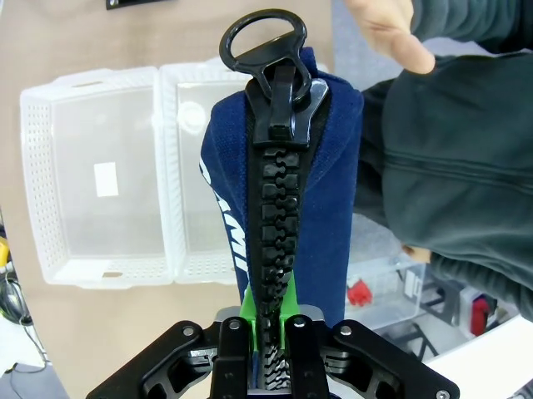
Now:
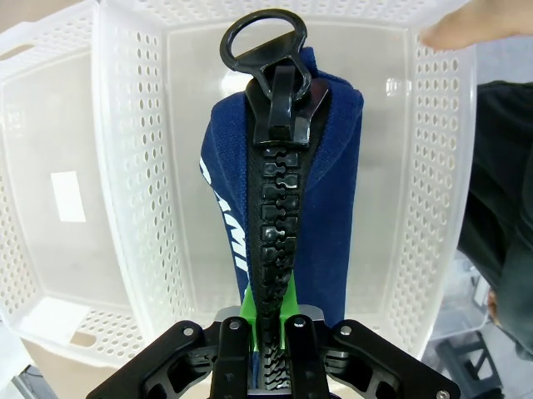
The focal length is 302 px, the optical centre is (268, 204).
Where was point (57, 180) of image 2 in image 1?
[99, 169]
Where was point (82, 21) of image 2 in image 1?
[143, 75]
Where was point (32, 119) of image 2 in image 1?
[81, 128]
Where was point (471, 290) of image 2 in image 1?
[401, 285]
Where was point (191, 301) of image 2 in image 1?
[186, 243]
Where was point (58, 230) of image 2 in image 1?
[94, 203]
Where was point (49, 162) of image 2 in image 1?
[94, 157]
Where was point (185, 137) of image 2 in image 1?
[187, 142]
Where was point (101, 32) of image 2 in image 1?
[161, 85]
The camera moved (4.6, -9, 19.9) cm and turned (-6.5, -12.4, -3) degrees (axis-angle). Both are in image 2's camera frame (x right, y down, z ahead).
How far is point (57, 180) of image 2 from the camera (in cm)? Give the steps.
Same point in image 1: (99, 169)
Lens distortion: too large to triangulate
Estimated depth ≈ 24.3 cm
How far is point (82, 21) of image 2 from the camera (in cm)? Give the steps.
Same point in image 1: (143, 75)
Lens distortion: too large to triangulate
Estimated depth ≈ 14.3 cm
